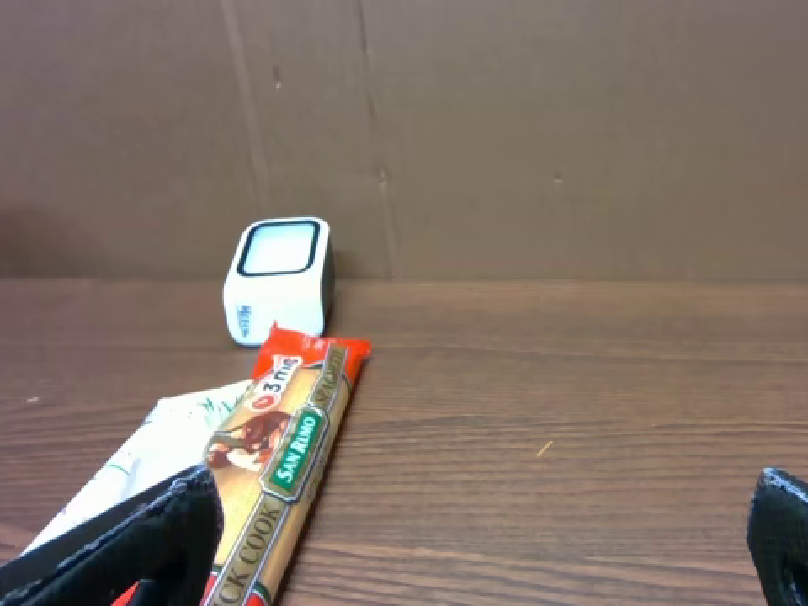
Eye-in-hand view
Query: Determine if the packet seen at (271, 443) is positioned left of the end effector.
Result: Yes.
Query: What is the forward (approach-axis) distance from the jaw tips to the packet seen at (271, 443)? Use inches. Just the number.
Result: 7.7
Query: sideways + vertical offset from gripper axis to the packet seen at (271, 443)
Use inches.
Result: left: 5.1, down: 5.8
